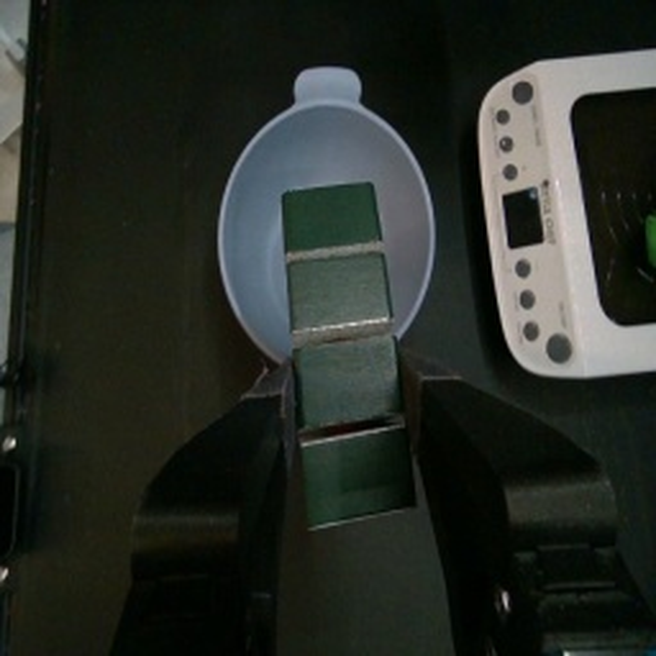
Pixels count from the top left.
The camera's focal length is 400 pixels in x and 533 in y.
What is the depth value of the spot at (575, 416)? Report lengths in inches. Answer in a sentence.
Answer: The depth of the spot at (575, 416) is 10.3 inches.
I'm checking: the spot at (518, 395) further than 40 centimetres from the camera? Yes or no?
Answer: no
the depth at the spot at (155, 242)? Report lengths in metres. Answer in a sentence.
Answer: The distance between the lens and the spot at (155, 242) is 0.279 metres.
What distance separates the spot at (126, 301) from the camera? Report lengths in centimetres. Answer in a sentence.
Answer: The distance from the camera to the spot at (126, 301) is 27.2 centimetres.
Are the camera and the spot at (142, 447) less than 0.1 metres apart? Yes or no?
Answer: no
